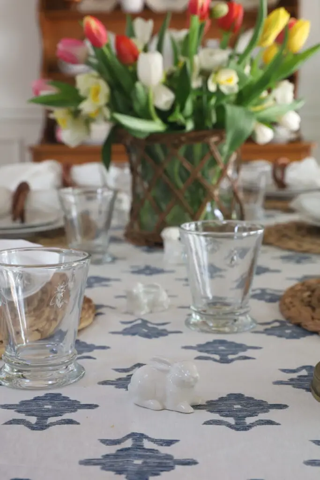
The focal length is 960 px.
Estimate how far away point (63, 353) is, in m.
0.85
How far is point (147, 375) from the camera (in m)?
0.81
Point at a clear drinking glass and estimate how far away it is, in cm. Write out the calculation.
Position in the image: (220, 273)
Endpoints: (219, 333), (222, 221)
Apparent span = sqrt((222 - 219)^2 + (333 - 221)^2) = 112 px
Actual span: about 11.2 cm
Distance from the camera = focal length * actual span / apparent span = 960 * 11.2 / 112 = 96.0 cm
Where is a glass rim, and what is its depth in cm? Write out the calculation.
Position in the image: (224, 234)
Endpoints: (179, 227), (264, 228)
Apparent span = sqrt((264 - 179)^2 + (228 - 227)^2) = 85 px
Actual span: about 8.8 cm
Distance from the camera = focal length * actual span / apparent span = 960 * 8.8 / 85 = 99.4 cm
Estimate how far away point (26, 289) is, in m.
0.83
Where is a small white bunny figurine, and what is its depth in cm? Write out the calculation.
Position in the image: (165, 386)
Endpoints: (129, 385), (195, 386)
Apparent span = sqrt((195 - 129)^2 + (386 - 385)^2) = 66 px
Actual span: about 5.4 cm
Distance from the camera = focal length * actual span / apparent span = 960 * 5.4 / 66 = 78.5 cm
